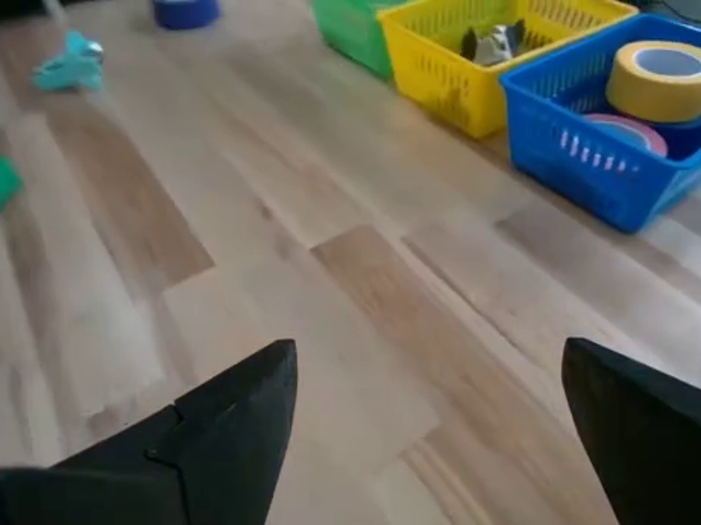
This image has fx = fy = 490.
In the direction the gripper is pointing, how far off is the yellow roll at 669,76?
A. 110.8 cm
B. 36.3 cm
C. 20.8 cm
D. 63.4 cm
C
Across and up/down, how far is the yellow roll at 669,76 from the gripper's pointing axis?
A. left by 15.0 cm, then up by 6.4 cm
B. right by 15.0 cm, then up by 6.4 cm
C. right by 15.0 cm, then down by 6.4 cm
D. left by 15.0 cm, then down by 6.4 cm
B
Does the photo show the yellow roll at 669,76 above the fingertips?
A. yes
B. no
A
